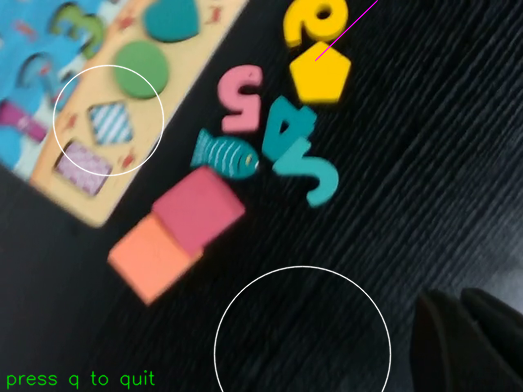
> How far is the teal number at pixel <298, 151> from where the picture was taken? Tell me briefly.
Maybe 0.302 m.
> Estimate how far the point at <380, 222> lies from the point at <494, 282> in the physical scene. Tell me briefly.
About 0.071 m, straight-line.
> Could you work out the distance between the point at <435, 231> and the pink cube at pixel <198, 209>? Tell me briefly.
0.139 m
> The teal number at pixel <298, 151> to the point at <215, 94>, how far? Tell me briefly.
Around 0.067 m, point to point.
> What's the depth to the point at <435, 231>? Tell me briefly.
About 0.290 m.
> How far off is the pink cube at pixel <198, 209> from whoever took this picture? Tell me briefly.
Approximately 0.296 m.
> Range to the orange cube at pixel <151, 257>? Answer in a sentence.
That's 0.299 m.
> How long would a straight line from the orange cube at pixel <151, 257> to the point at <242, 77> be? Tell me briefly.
Just about 0.123 m.
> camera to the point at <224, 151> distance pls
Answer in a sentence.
The camera is 0.316 m from the point at <224, 151>.
